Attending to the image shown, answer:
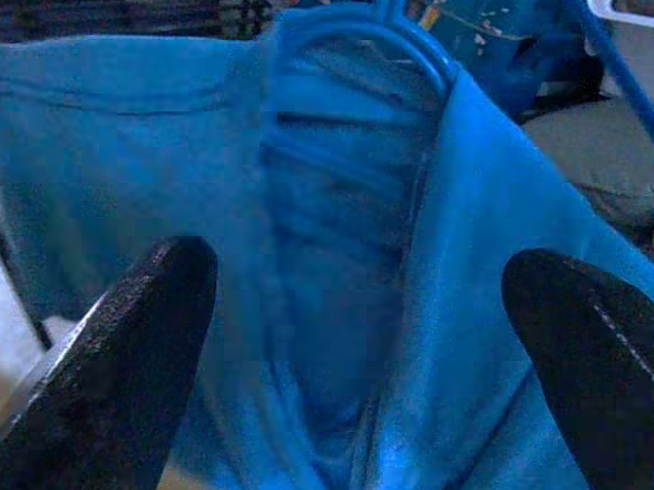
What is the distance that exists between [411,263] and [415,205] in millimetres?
23

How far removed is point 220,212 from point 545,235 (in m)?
0.115

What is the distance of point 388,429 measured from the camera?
16.5 cm

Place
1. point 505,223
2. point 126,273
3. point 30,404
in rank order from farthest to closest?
1. point 505,223
2. point 126,273
3. point 30,404

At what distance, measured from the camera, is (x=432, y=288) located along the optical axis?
144 millimetres

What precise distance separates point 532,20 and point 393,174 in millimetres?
578

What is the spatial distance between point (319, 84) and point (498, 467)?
0.481 feet

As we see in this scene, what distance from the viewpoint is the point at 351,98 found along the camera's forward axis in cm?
15.8

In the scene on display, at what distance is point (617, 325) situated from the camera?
69 millimetres

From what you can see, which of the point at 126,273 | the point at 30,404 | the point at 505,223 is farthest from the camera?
the point at 505,223

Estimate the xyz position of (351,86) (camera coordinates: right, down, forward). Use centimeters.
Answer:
(0.9, -5.5, 15.7)

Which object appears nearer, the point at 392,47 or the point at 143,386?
the point at 143,386

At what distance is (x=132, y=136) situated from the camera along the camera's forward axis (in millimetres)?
179

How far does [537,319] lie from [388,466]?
0.104 meters

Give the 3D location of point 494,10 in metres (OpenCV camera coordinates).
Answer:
(0.225, -0.316, 0.597)

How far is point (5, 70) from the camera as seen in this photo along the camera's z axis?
0.180 metres

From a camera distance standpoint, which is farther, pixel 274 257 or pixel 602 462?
pixel 274 257

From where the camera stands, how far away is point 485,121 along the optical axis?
0.139m

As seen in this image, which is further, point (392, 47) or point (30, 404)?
point (392, 47)

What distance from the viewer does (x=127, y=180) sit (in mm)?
183

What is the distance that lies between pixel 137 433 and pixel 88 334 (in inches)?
0.66

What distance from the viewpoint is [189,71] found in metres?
0.158

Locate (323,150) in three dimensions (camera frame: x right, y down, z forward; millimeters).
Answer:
(-1, -34, 166)
